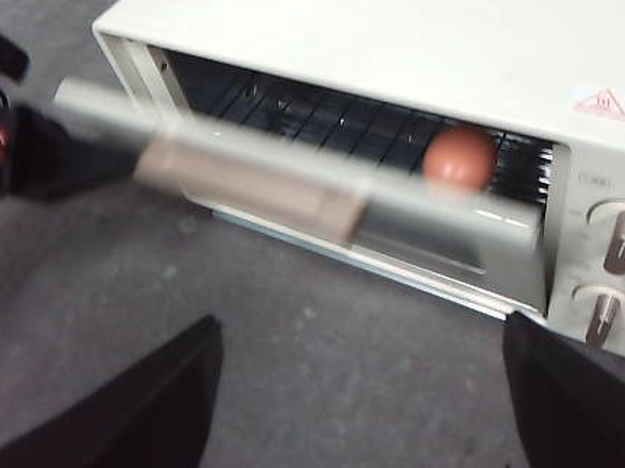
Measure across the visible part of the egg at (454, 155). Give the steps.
True size ≈ 4.3 cm
Edges: (428, 149), (493, 164)
Apparent size = √((493 − 428)² + (164 − 149)²) = 67 px
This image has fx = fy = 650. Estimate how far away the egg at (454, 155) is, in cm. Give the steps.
Distance = focal length × true size ÷ apparent size = 650 × 4.3 ÷ 67 = 41.7 cm
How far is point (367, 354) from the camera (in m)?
0.455
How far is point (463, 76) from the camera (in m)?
0.323
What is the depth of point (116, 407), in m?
0.087
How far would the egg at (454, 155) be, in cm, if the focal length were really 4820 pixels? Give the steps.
Distance = focal length × true size ÷ apparent size = 4820 × 4.3 ÷ 67 = 309.3 cm
